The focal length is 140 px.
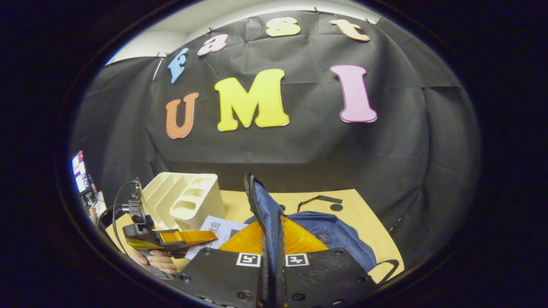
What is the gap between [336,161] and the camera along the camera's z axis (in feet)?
1.859

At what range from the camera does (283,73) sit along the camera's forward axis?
0.488 metres

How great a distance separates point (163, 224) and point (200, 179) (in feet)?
0.959

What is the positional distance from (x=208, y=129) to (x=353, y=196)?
821mm

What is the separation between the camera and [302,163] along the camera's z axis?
59.6 centimetres

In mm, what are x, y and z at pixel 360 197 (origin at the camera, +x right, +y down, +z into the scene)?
(422, 165, 558)

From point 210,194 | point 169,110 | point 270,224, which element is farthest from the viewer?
point 169,110

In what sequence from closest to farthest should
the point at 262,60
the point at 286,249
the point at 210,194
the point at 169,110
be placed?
the point at 286,249 → the point at 210,194 → the point at 262,60 → the point at 169,110

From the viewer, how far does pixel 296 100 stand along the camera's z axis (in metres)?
0.517

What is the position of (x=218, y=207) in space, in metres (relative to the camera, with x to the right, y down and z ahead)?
(-0.188, 0.161, 0.455)

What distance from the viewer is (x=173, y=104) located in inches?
26.27

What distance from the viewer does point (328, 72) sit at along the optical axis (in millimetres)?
436

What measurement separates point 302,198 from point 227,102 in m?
0.633

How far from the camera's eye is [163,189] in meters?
0.459

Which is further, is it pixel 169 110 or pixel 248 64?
pixel 169 110

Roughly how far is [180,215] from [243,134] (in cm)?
46.7

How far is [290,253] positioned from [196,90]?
0.902 meters

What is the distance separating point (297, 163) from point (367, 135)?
0.341 meters

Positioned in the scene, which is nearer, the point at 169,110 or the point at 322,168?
the point at 322,168

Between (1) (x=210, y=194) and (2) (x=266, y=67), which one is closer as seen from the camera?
(1) (x=210, y=194)

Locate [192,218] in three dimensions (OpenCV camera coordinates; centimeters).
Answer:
(-20.6, 15.4, 30.4)

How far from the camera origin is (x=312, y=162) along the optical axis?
23.07 inches

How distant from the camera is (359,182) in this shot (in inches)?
23.09
